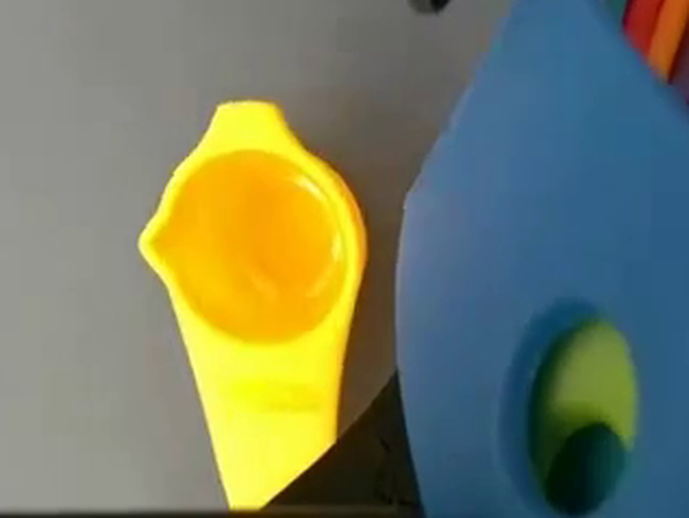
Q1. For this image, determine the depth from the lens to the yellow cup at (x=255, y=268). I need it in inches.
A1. About 7.7 in

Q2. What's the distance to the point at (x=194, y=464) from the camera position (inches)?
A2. About 9.0 in

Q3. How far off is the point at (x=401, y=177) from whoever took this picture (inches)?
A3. About 7.2 in

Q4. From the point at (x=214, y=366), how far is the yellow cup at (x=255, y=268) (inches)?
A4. About 1.1 in

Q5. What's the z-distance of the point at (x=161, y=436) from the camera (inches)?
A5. About 9.1 in

